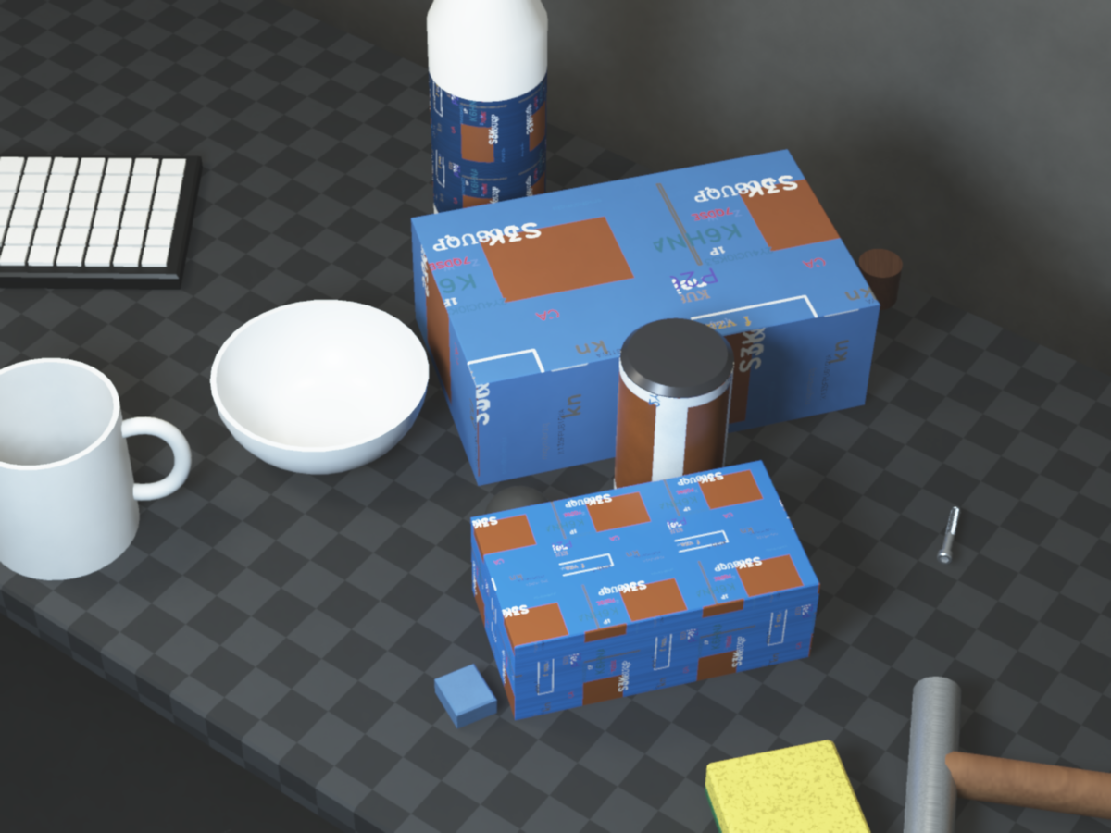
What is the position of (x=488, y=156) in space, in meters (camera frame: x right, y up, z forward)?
(-0.043, 0.167, 1.424)

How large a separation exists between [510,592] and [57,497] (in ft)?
0.876

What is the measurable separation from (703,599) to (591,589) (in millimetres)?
62

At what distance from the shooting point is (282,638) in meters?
1.278

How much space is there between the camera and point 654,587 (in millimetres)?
1222

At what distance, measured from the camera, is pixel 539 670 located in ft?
3.975

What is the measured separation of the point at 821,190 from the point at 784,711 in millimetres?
666

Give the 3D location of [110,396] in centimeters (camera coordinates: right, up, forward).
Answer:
(-26.0, 1.2, 129.0)

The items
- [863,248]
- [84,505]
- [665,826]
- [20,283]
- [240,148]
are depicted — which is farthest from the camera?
[863,248]

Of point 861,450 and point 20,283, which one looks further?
point 20,283

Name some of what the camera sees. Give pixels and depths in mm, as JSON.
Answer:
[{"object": "box", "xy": [642, 588], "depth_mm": 1222}]

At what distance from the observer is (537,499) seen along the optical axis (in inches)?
51.28

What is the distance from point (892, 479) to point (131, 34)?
0.706 meters

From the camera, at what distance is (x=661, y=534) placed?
125.0 cm

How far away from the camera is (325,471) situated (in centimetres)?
133.6

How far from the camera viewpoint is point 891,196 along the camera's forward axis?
69.39 inches

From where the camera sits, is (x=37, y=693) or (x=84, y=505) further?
(x=37, y=693)

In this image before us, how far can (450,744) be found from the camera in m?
1.226
